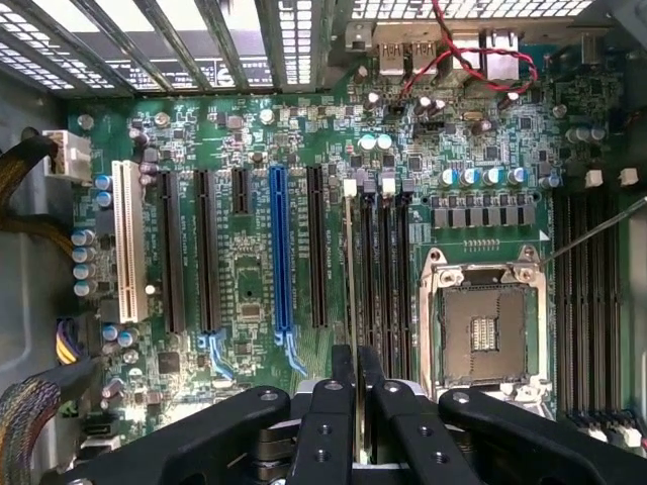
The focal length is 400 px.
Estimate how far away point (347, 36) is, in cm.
19.9
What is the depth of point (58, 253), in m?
0.216
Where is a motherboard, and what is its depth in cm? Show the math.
Position in the image: (259, 231)
Edges: (75, 261), (553, 232)
Apparent span = √((553 - 75)² + (261 - 232)²) = 479 px
True span ≈ 27.3 cm
Depth = focal length · true span / apparent span = 400 · 27.3 / 479 = 22.8 cm
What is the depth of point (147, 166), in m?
0.213
